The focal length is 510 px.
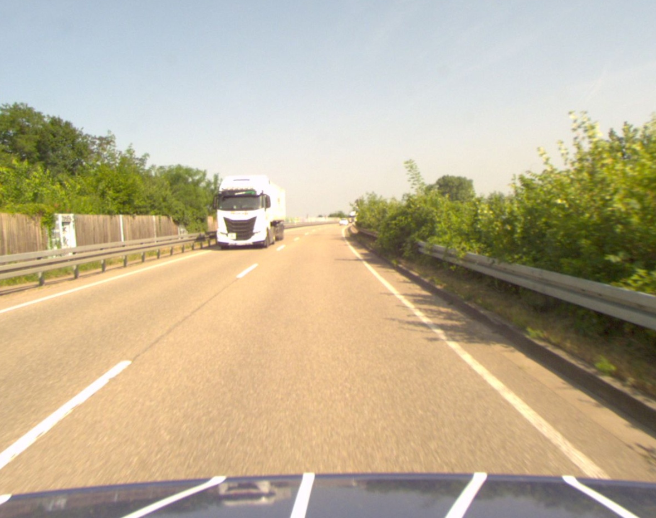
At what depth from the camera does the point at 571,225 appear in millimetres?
6148

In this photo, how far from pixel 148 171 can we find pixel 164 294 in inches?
985

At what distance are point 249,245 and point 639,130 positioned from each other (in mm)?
24416

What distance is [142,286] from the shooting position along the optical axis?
43.3 ft

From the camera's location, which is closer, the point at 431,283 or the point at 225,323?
the point at 225,323

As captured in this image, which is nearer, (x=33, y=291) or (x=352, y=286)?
(x=352, y=286)

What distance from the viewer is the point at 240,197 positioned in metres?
28.0

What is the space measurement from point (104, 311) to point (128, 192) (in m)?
18.0

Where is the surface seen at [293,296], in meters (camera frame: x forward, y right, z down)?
(10.75, -0.77, 0.76)

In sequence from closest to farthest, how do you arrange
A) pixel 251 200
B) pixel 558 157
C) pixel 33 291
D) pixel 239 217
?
pixel 558 157 < pixel 33 291 < pixel 239 217 < pixel 251 200

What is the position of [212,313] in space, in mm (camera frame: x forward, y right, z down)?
(9057, -2089, 943)

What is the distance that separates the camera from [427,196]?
15564 mm

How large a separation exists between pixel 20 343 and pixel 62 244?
13.7 m

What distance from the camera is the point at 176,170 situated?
38015 millimetres

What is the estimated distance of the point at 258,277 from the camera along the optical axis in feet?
46.7

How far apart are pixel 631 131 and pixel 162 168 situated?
3217 cm

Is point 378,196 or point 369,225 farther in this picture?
point 378,196

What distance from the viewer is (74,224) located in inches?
805

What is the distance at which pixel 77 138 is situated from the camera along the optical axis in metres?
59.5

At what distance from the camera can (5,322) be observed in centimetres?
882

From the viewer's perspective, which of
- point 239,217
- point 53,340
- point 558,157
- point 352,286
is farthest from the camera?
point 239,217

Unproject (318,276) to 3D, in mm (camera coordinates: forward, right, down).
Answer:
(14264, -327, 459)

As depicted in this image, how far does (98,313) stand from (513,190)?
757 cm
